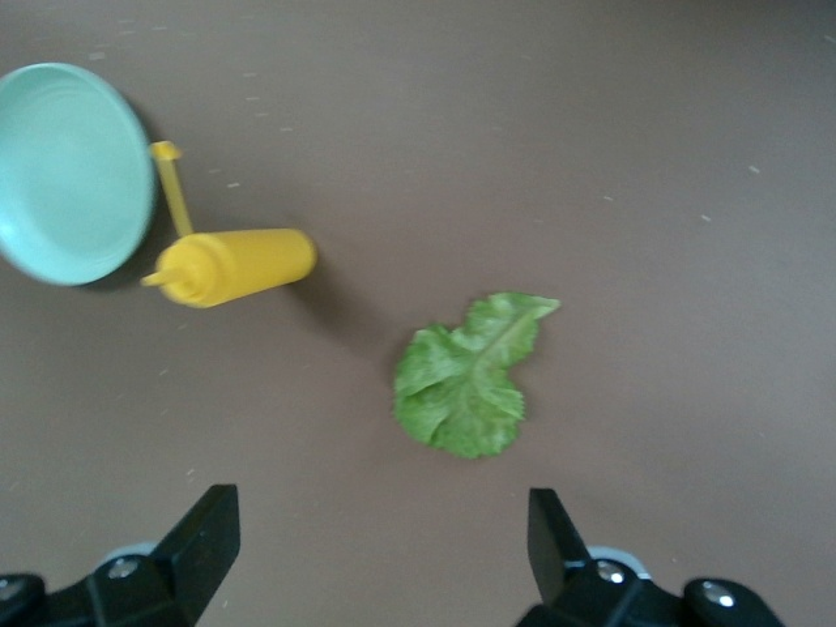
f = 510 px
Which horizontal direction in the camera image points from the yellow plastic squeeze bottle seen at (207,268) toward the lettuce leaf: right or left?
Answer: Right.
Pushing a blind up over this picture from the bottom, which disappears first: the lettuce leaf or the yellow plastic squeeze bottle seen at (207,268)?
Answer: The lettuce leaf.
If this photo is mirrored horizontally, which side of the lettuce leaf will the yellow plastic squeeze bottle seen at (207,268) be on, left or right?
Answer: Right.
If you read the image row by row starting at the bottom edge, which of the lettuce leaf or the yellow plastic squeeze bottle seen at (207,268) comes up first?
Answer: The lettuce leaf.
